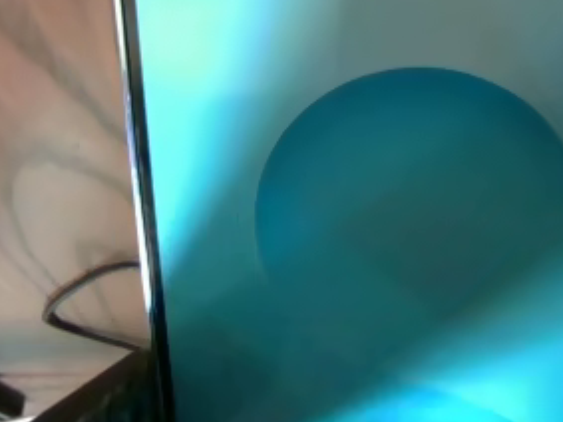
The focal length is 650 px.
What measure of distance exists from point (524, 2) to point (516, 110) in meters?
0.012

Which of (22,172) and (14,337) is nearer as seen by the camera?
(22,172)

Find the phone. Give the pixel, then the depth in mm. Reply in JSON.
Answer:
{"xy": [438, 162], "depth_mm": 76}

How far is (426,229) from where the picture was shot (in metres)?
0.079

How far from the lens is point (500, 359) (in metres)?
0.084

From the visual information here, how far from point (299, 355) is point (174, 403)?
1.7cm

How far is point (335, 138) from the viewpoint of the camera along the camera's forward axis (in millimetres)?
78

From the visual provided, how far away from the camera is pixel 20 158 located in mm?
287

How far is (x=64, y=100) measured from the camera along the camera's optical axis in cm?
24.9

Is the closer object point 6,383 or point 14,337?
point 14,337

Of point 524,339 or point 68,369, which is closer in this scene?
point 524,339

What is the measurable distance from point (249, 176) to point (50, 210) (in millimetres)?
267

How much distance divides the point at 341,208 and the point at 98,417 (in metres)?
0.035

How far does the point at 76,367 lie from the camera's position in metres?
0.594

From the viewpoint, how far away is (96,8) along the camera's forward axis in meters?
0.206

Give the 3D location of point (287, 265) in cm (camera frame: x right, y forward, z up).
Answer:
(0.1, 8.6, -0.7)

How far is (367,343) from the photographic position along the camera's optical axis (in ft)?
0.286

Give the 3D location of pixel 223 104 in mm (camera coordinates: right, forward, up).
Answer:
(-6, 79, 13)
